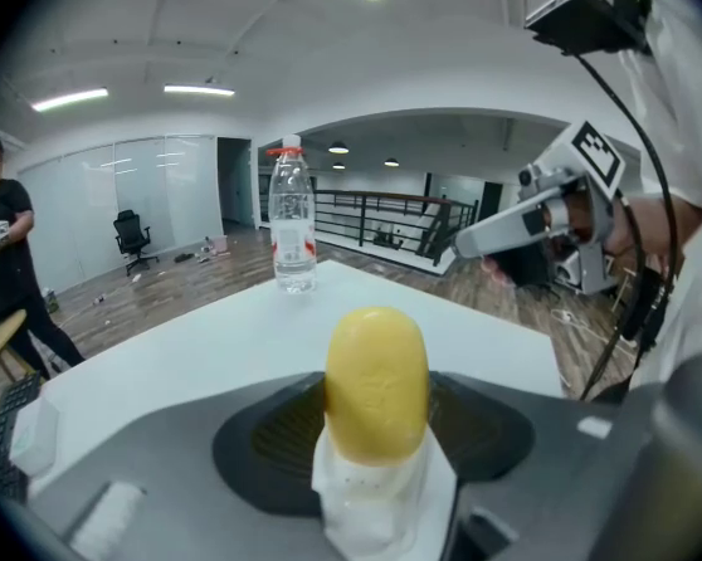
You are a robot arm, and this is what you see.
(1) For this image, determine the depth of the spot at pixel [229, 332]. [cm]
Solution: 27.8
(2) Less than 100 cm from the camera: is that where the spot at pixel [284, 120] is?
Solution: no
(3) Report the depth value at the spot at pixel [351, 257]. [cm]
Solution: 290.2
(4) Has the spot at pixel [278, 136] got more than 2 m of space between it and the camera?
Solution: yes
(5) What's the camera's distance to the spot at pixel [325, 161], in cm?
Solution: 672.4
